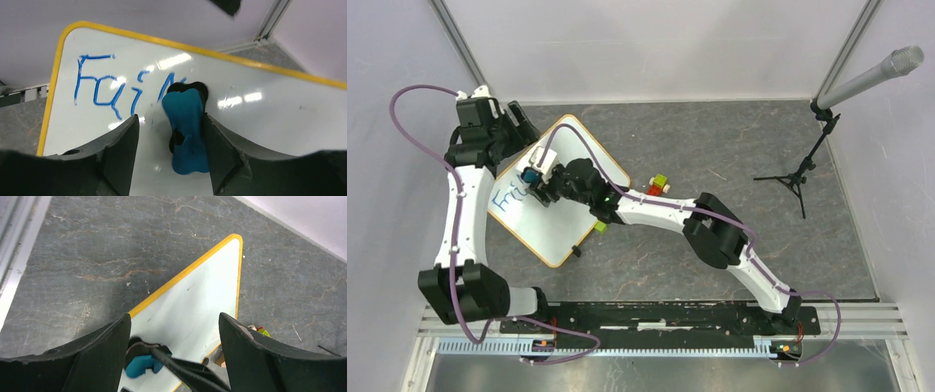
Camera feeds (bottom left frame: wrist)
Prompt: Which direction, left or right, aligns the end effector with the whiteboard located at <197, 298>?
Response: right

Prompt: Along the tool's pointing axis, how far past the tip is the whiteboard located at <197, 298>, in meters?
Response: 0.079

